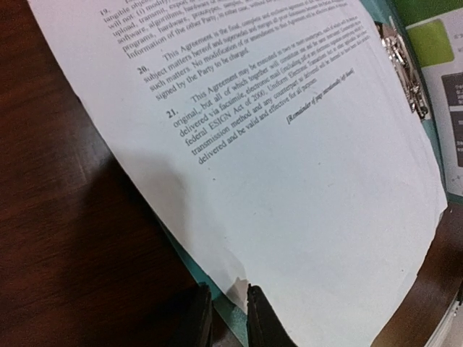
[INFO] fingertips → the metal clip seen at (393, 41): 24 centimetres
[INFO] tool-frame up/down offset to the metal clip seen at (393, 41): up: 12 centimetres
